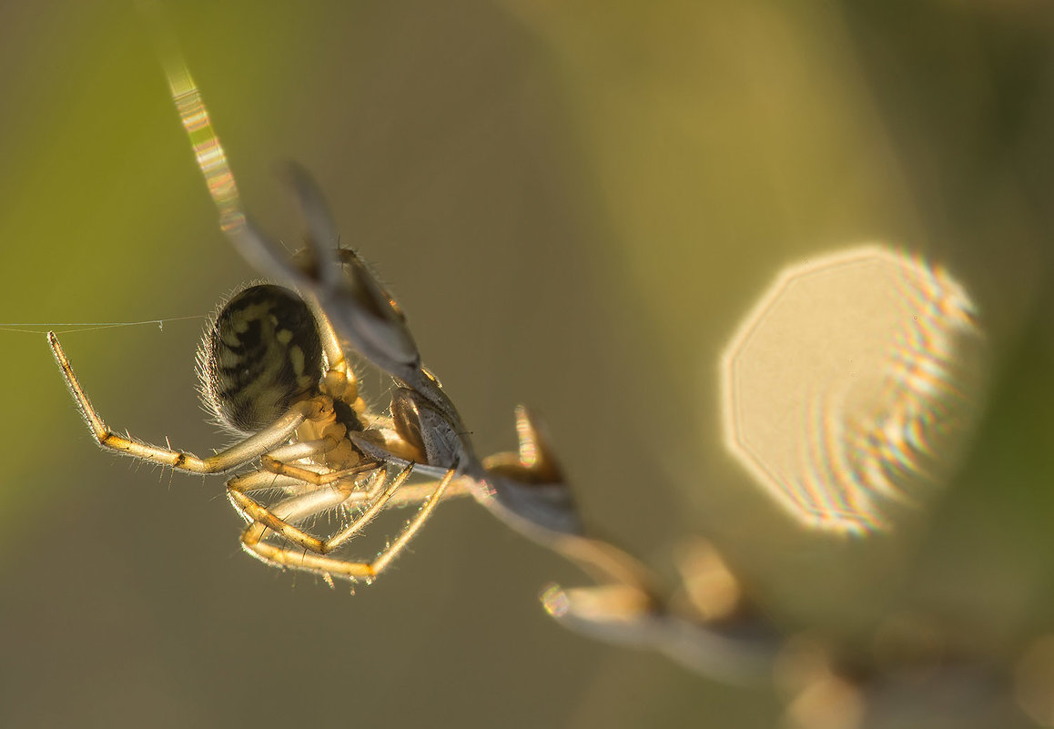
Question: How far is the spot at pixel column 492, row 416 from me, looking through this camera, in m?
Answer: 0.044 m

Question: Quick check: how far is the spot at pixel column 680, row 449 from the spider at column 294, row 435, in m?
Answer: 0.014 m

Question: The spider at column 294, row 435 — depth, in m?
Answer: 0.033 m

Question: How far is the spot at pixel column 680, row 449 from where the picture was taken, in m?
Answer: 0.041 m

